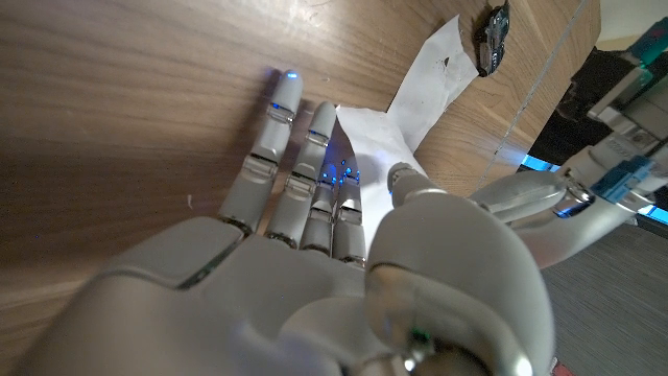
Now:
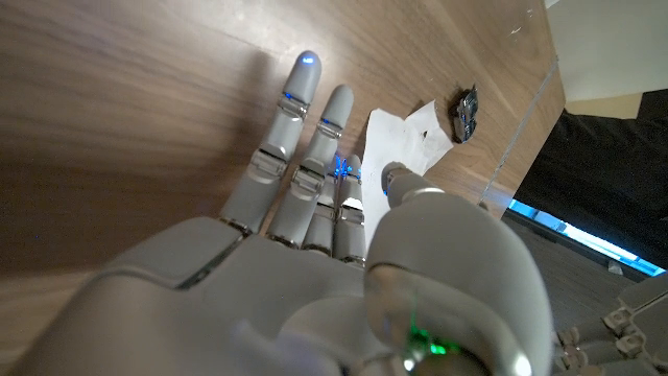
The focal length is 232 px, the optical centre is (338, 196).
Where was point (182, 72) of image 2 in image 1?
out of view
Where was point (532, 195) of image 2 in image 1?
[548, 150]
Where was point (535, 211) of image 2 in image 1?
[549, 165]
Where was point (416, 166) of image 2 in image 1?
[436, 101]
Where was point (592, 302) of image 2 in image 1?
[602, 254]
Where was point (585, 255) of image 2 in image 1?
hidden
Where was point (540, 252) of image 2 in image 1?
hidden
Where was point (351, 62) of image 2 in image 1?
out of view
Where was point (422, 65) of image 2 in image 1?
out of view
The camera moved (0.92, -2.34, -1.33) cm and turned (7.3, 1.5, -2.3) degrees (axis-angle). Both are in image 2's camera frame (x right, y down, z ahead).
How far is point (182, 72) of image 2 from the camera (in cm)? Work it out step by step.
Match in image 1: out of view, so can't triangulate
Estimated depth ≈ 11.7 cm
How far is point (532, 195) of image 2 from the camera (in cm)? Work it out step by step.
Match in image 1: (548, 150)
Lens distortion: small
Without the rotation = (548, 150) rotated by (-7.3, -1.5, 2.3) degrees = (535, 189)
Disparity in y = 189 - 195 = -6 px, too small to triangulate
Estimated depth ≈ 144.7 cm
